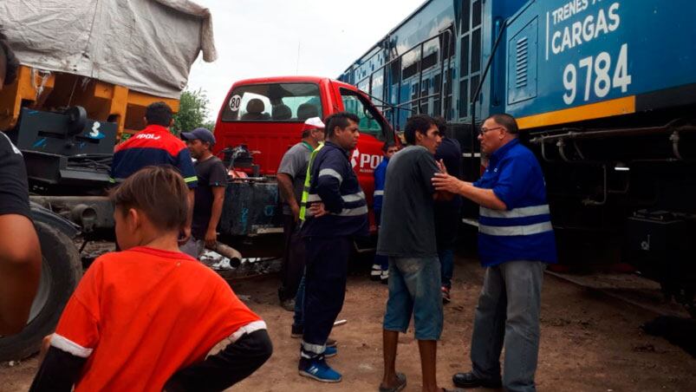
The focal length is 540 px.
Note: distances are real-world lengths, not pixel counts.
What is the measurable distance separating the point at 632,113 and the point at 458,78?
14.5 feet

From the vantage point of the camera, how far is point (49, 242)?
3359 mm

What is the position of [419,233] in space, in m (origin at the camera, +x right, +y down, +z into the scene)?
(0.41, 0.22, 3.09)

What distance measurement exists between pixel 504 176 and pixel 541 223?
33 centimetres

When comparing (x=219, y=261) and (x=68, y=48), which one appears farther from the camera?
(x=219, y=261)

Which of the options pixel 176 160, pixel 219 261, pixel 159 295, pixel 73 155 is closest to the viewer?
pixel 159 295

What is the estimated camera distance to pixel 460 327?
451 cm

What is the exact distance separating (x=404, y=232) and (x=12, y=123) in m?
2.94

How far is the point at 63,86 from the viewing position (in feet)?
14.2

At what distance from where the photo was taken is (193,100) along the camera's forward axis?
2778 centimetres

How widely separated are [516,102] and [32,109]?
4.14m

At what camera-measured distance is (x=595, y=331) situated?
4.32 meters

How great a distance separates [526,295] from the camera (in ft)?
9.52

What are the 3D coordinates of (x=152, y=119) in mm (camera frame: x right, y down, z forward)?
(-1304, -510, 3586)

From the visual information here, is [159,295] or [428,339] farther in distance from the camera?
[428,339]

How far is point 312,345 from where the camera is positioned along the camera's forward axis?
11.1 feet

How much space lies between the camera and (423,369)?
3039 millimetres

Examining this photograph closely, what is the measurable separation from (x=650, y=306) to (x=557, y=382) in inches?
81.4

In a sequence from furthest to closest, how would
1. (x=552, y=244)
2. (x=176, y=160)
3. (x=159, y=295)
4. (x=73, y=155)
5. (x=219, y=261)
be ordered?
(x=219, y=261), (x=73, y=155), (x=176, y=160), (x=552, y=244), (x=159, y=295)

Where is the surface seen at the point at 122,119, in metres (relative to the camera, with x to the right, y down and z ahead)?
(-1.91, -0.65, 4.57)

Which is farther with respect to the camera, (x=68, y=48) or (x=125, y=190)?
(x=68, y=48)

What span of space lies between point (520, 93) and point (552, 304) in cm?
202

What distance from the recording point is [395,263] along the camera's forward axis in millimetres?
3207
